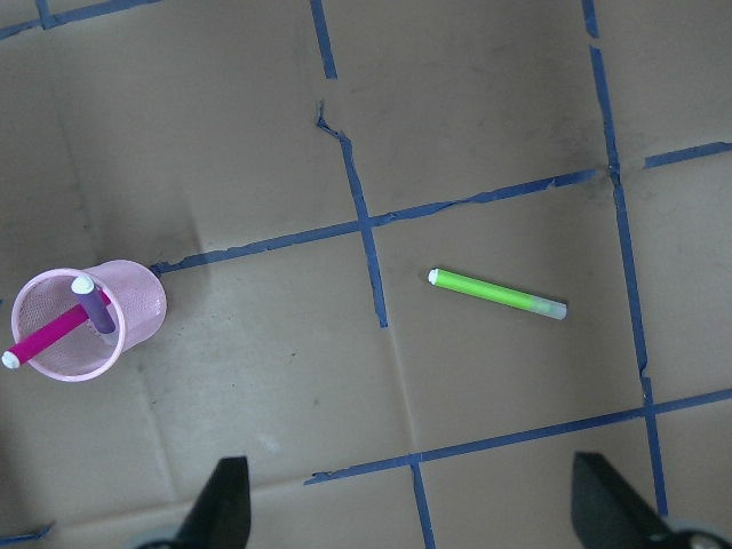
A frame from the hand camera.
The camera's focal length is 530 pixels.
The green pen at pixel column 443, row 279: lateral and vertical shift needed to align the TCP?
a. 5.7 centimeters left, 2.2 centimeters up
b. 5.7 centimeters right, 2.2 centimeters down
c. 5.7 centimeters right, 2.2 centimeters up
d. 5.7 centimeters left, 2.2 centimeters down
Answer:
c
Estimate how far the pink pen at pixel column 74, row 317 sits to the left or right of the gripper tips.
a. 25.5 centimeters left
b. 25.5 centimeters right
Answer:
a
